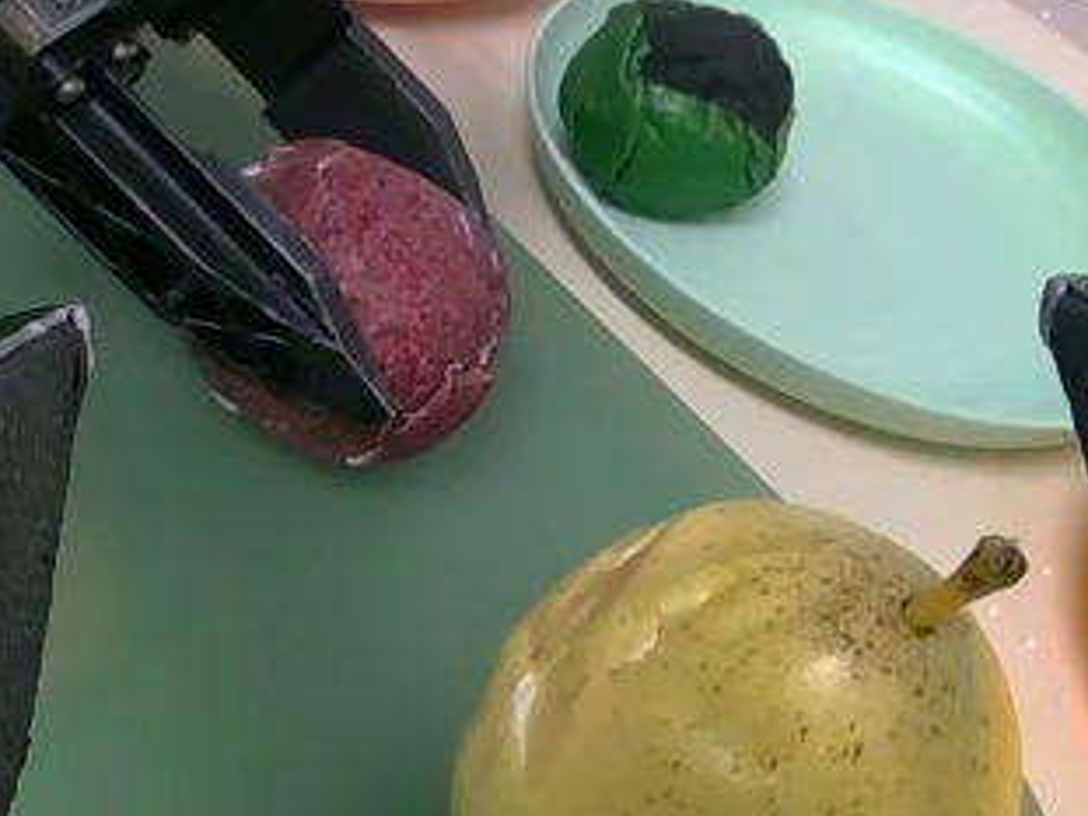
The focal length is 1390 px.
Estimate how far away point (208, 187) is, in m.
0.223
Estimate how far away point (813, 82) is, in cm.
42.7
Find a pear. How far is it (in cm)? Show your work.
Position in the image: (736, 775)
Opposite edges: (456, 787), (1019, 795)
Size in the image = √((1019 − 456)² + (795 − 787)²) = 563 px
True size ≈ 6.9 cm
Depth = focal length × true size ÷ size in the image = 1390 × 6.9 ÷ 563 = 17.0 cm
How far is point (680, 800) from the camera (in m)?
0.156
